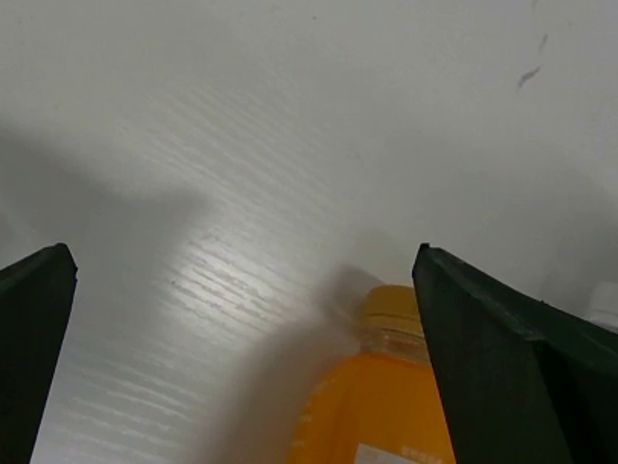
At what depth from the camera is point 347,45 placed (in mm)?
239

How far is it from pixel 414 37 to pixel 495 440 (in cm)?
19.3

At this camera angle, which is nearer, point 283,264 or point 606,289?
point 283,264

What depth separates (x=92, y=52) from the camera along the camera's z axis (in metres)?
0.188

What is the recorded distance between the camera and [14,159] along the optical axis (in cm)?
17.9

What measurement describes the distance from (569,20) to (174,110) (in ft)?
0.712

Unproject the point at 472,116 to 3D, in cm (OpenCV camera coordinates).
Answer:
(7.5, -5.3, 27.6)

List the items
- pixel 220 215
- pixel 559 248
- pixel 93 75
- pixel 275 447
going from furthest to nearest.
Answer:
1. pixel 559 248
2. pixel 275 447
3. pixel 220 215
4. pixel 93 75

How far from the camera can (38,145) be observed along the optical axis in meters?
0.183

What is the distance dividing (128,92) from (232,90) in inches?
1.52

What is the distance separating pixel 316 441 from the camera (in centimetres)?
20.8

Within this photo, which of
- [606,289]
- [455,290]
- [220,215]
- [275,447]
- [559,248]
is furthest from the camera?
[559,248]

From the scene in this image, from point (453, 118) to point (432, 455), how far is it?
5.71 inches

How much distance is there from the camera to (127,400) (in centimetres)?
20.5

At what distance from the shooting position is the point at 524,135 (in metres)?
0.295

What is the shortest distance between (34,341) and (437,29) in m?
0.212

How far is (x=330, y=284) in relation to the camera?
24.4cm

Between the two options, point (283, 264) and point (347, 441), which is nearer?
point (347, 441)

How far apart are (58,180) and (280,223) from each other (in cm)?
8.3

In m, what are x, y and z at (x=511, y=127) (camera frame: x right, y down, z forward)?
(0.097, -0.050, 0.290)

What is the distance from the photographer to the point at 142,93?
198 millimetres

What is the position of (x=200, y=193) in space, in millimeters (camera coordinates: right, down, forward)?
(-39, -14, 212)
